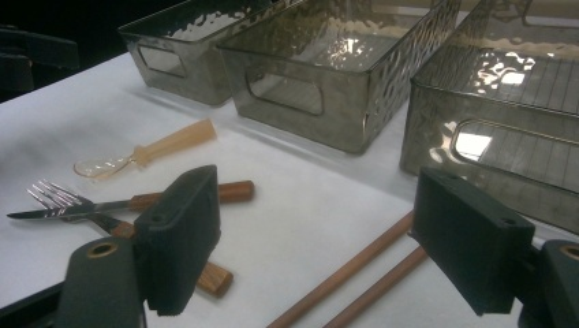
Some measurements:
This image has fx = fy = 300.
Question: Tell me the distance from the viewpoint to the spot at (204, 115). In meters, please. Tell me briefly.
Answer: 0.33 m from the camera.

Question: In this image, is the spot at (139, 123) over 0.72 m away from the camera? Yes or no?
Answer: no

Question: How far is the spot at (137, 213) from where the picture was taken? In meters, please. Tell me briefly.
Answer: 0.23 m.

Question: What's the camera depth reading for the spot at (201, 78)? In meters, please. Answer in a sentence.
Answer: Its depth is about 0.32 m.

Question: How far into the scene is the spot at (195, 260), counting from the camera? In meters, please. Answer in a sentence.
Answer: It's roughly 0.07 m from the lens.

